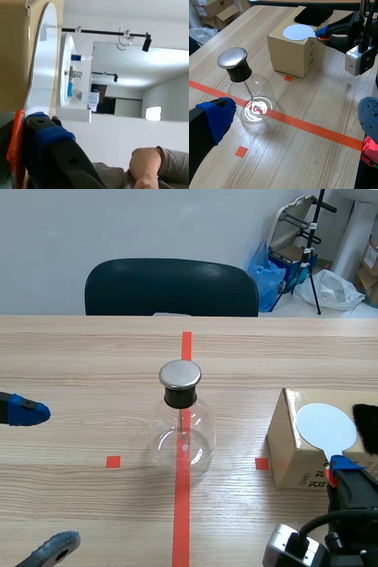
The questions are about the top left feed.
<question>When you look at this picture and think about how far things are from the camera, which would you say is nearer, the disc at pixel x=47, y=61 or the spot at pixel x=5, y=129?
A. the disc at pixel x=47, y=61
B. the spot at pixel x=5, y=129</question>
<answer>B</answer>
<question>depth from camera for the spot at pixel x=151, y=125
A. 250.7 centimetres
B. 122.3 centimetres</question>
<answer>A</answer>
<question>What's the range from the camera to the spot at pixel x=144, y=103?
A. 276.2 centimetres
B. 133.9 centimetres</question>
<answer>A</answer>
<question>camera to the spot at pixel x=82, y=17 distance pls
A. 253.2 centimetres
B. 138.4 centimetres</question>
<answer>A</answer>
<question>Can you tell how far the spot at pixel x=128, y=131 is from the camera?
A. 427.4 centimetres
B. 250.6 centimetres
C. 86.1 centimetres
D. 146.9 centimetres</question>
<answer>B</answer>
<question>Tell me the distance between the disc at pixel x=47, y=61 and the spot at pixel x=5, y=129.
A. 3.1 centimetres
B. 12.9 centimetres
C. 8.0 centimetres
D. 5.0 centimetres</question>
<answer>D</answer>
